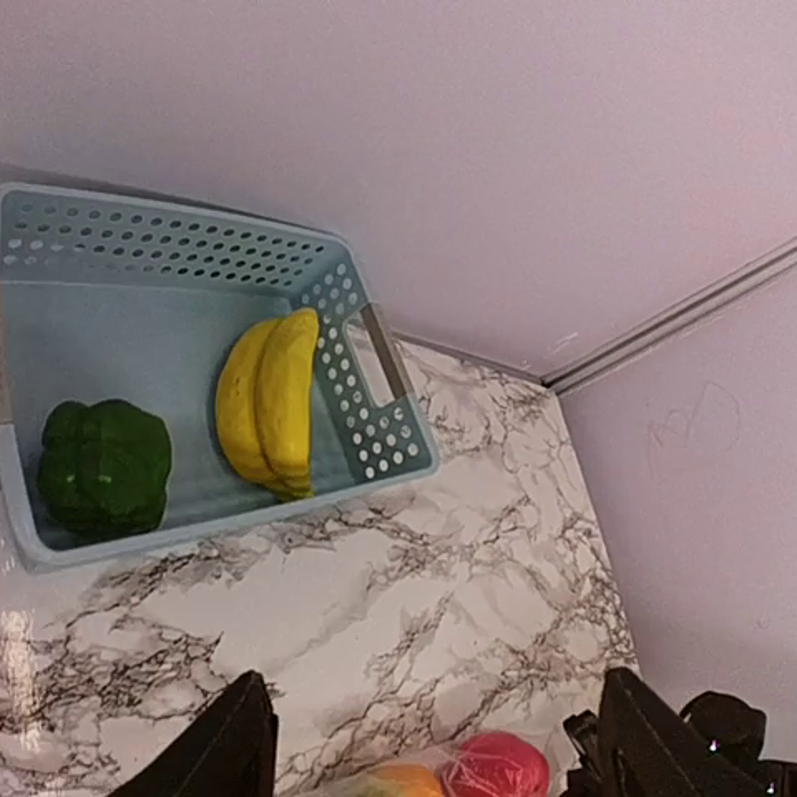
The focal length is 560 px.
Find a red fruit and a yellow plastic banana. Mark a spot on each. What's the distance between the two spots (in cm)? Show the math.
Red fruit: at (495, 764), depth ≈ 35.0 cm
Yellow plastic banana: at (284, 372), depth ≈ 35.8 cm
Offset across the image ≈ 31.6 cm
Depth offset = 35.8 - 35.0 = 0.8 cm
Straight-line distance = sqrt(offset across the image^2 + depth offset^2) = sqrt(31.6^2 + 0.8^2) = 31.6 cm
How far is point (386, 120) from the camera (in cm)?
35.9
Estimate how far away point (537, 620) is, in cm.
56.6
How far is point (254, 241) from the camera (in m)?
0.395
